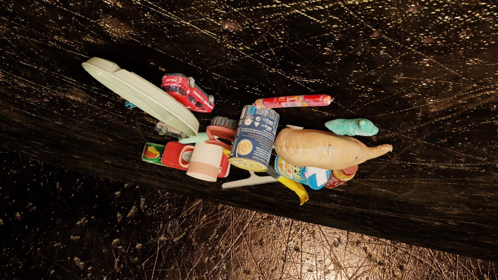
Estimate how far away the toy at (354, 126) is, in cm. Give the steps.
Edge pixels: (327, 127), (376, 126)
True size ≈ 8.7 cm
Size in the image = √((376 - 327)² + (127 - 126)²) = 49 px
Focal length ≈ 360 px
Depth = focal length × true size / size in the image = 360 × 8.7 / 49 = 63.9 cm
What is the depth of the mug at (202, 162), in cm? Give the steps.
Edge pixels: (209, 143), (200, 179)
True size ≈ 10.2 cm
Size in the image = √((209 - 200)² + (179 - 143)²) = 37 px
Depth = focal length × true size / size in the image = 360 × 10.2 / 37 = 99.2 cm
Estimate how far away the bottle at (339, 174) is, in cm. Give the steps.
Edge pixels: (324, 186), (358, 165)
True size ≈ 9.8 cm
Size in the image = √((358 - 324)² + (186 - 165)²) = 40 px
Depth = focal length × true size / size in the image = 360 × 9.8 / 40 = 88.2 cm
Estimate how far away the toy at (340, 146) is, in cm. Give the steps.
Edge pixels: (275, 138), (392, 150)
True size ≈ 23.0 cm
Size in the image = √((392 - 275)² + (150 - 138)²) = 118 px
Depth = focal length × true size / size in the image = 360 × 23.0 / 118 = 70.2 cm
